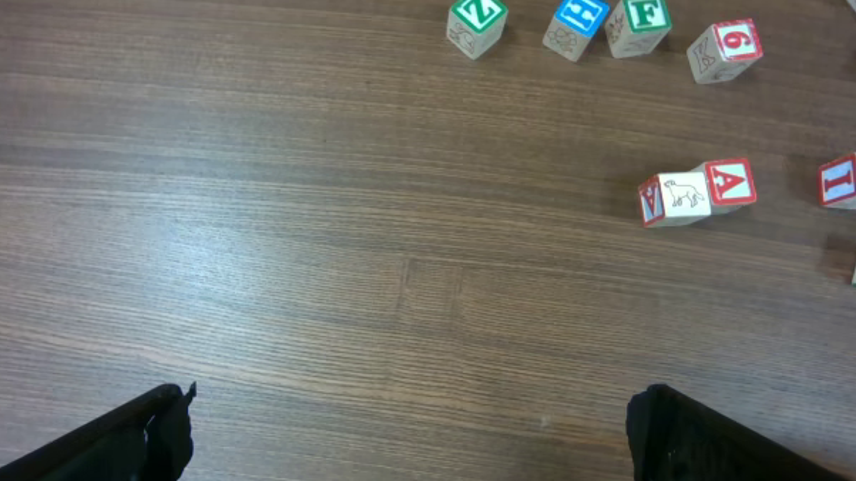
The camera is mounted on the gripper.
How far do the fingertips need to slide left or right to match up with the pale wooden cube seen at (675, 204)? Roughly is fine. Reply in plain English. For the pale wooden cube seen at (675, 204): 16 centimeters right.
If we only count the gripper's forward direction, how far is the pale wooden cube seen at (675, 204) from the fingertips? Roughly is fine. Reply in plain English. Around 20 centimeters forward.
Which way, and how far, should the hand shift sideways to be centered on the red-faced cube seen at (846, 174)? Roughly is fine. Reply in plain English. Something like 28 centimeters right.
How far is the red-faced cube seen at (846, 174) in front of your fingers, counting only the gripper's forward direction? Roughly is fine. Reply in plain English. 22 centimeters in the pointing direction.
